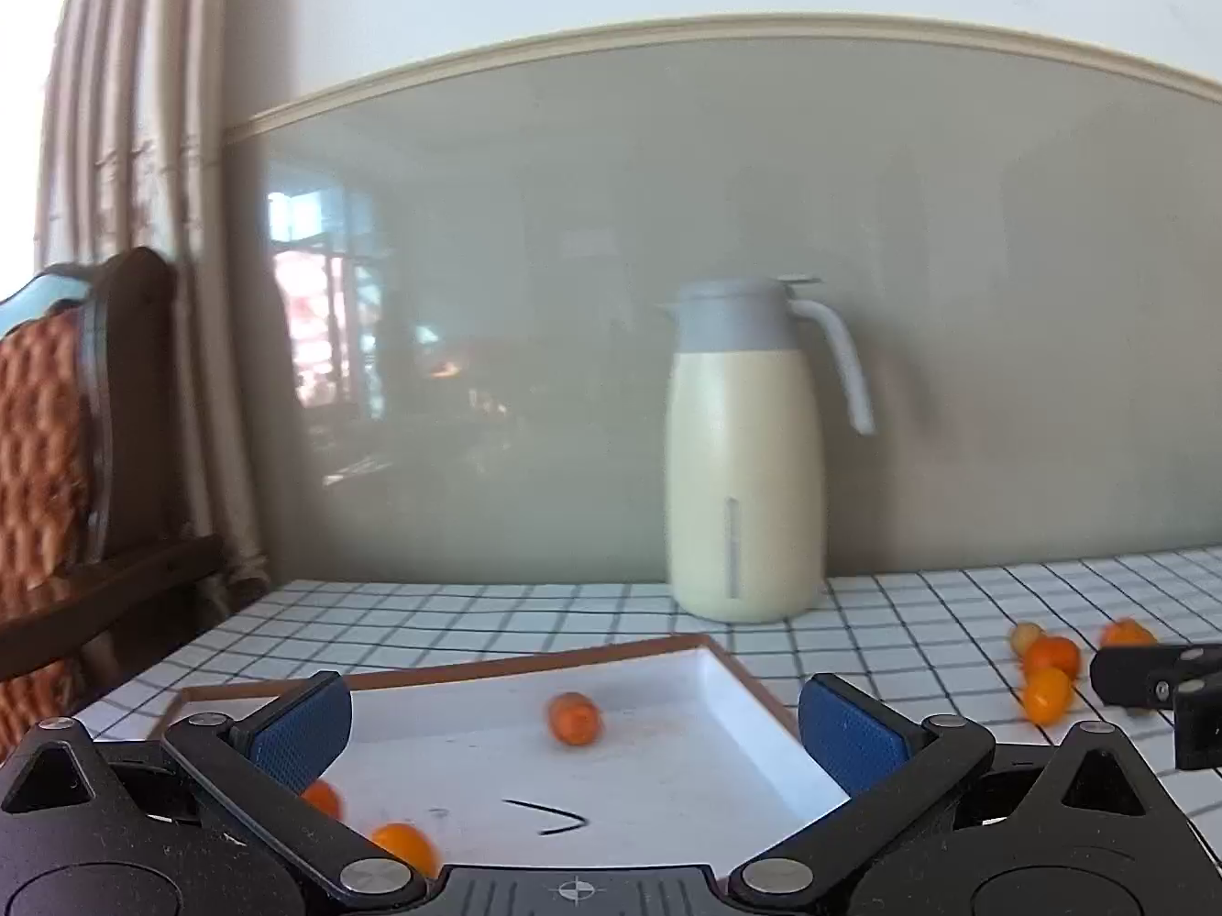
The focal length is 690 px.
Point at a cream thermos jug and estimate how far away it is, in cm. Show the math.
Position in the image: (743, 448)
Edges: (769, 279), (769, 620)
Span in the image = 620 - 279 = 341 px
Actual span ~ 26.5 cm
Depth = focal length * actual span / span in the image = 690 * 26.5 / 341 = 53.6 cm
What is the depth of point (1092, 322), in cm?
54.0
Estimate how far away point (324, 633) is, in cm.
57.4
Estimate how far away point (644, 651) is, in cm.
41.1
